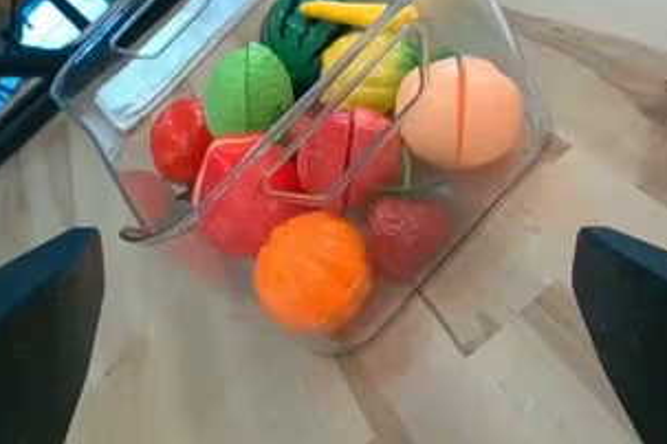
Input: Can you see whether the lime-green fruit located at (247,97) or the produce located at (311,280) is farther from the camera? Tell me briefly.
Output: The lime-green fruit, by depth.
Input: depth of the red strawberry located at (410,223)
Round it. Tell me briefly.
Output: About 11 inches.
Input: Looking at the picture, what's the actual width of the produce located at (311,280)? Round it. Tell me briefly.
Output: It's about 2 inches across.
Input: what is distance between the lime-green fruit located at (247,97) and the red strawberry located at (410,223)
Round it. Tell me briefly.
Output: Looks like 5 inches.
